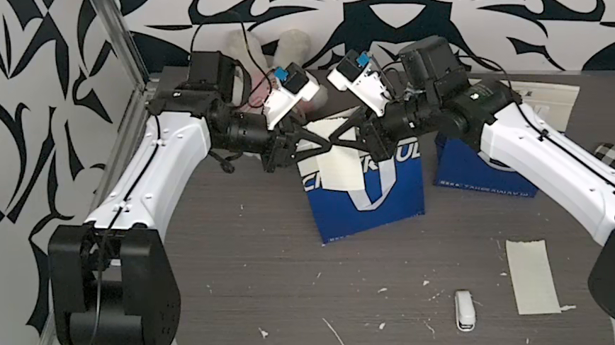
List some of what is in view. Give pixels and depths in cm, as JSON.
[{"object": "small white stapler", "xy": [466, 318], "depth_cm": 84.7}]
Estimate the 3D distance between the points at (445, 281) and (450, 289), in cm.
1.7
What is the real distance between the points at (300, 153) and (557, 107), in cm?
42.5
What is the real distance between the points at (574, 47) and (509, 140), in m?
0.727
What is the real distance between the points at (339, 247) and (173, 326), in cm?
45.2
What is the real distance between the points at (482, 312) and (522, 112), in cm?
42.5
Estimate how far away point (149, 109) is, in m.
0.622
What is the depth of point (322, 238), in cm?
94.9
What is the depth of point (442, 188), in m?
1.026
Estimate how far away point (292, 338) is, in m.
0.863
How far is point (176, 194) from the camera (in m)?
0.566
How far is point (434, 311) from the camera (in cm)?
88.5
